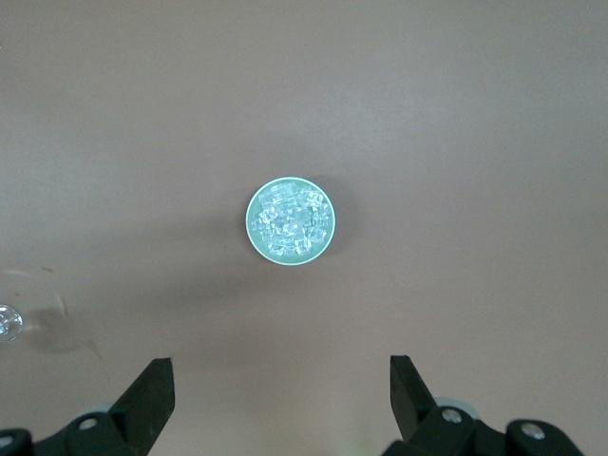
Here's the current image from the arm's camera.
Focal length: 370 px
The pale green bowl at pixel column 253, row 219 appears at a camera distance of 562 millimeters.
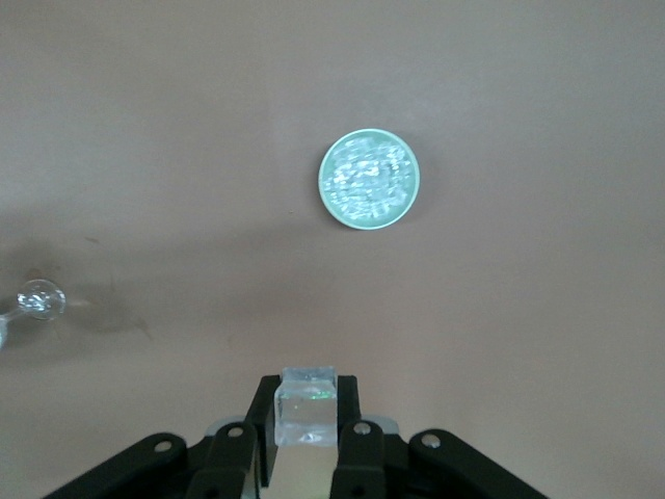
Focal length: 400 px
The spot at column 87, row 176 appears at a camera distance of 591 millimeters.
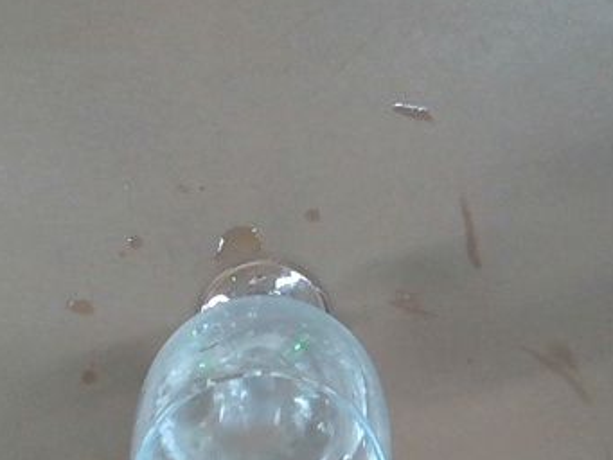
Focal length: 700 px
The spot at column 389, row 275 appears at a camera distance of 362 millimeters.
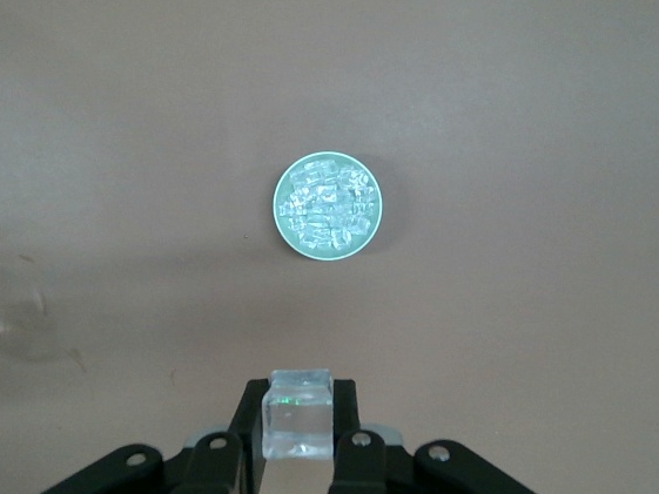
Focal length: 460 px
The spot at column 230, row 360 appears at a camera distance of 652 millimeters.
